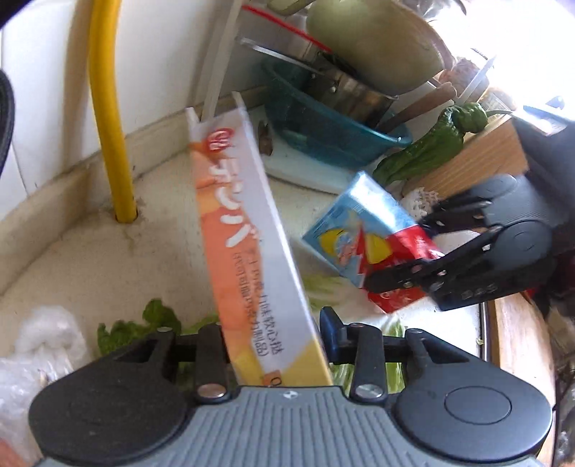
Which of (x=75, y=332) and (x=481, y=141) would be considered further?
(x=481, y=141)

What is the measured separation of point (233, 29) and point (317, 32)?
0.104m

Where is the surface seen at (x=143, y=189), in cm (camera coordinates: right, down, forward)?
(-12.6, -4.9, 21.0)

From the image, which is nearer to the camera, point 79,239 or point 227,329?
point 227,329

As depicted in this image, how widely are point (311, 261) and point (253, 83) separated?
0.247 meters

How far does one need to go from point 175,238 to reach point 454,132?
1.153ft

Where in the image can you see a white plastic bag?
(40, 345)

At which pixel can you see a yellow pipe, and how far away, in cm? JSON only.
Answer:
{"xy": [108, 108], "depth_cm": 12.2}

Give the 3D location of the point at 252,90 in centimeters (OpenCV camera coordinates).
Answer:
(-4.5, -20.6, 31.2)

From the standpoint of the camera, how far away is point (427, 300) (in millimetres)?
248

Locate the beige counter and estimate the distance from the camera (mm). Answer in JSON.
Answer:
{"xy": [90, 259], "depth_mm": 157}

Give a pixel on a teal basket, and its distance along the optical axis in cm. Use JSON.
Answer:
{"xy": [323, 122], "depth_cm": 28.1}

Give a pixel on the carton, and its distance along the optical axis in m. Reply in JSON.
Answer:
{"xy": [363, 230], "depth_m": 0.189}

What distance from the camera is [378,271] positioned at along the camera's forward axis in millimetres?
200

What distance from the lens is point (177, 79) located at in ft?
0.643

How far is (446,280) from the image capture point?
6.42 inches

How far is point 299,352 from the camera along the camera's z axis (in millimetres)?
81

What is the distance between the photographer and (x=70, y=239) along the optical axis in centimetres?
15.7

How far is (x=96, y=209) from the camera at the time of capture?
0.594ft

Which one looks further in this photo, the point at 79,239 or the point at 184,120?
the point at 184,120

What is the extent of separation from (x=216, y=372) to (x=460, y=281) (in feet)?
0.538

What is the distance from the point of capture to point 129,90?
15.5 cm
